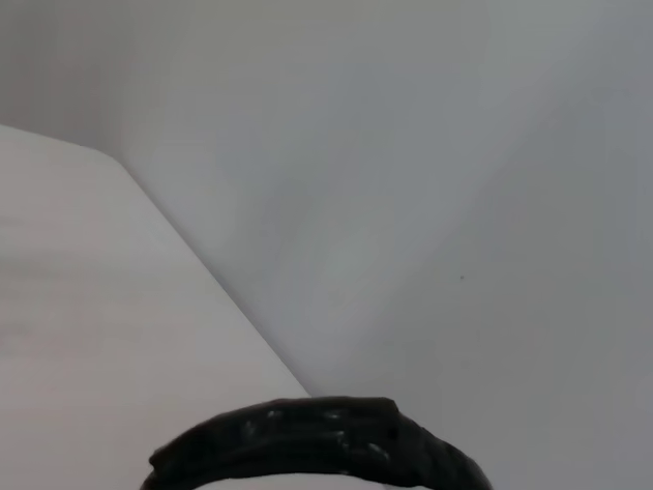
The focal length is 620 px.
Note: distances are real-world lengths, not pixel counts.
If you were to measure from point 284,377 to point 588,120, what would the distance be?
0.969ft

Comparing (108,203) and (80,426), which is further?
(108,203)

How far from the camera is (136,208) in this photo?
64.0 cm

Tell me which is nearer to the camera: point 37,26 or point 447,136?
point 447,136

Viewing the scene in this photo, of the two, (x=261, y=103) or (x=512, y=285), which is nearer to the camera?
(x=512, y=285)

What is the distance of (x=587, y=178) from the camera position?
39.2cm

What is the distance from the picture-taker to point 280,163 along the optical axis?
22.37 inches

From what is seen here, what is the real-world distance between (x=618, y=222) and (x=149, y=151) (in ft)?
1.642

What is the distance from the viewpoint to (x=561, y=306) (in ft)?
1.298

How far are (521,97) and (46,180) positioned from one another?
1.393ft

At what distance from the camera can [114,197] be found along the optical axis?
0.637m

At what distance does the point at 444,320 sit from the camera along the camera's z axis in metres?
0.448

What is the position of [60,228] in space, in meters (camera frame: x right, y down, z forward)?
(-0.221, -0.014, 0.528)

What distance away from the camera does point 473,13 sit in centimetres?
45.4

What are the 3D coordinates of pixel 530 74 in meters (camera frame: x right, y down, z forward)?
(0.137, -0.115, 0.422)

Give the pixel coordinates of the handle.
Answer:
[319,442]

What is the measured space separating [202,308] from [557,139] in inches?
12.25

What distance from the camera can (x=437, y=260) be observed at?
0.456 m
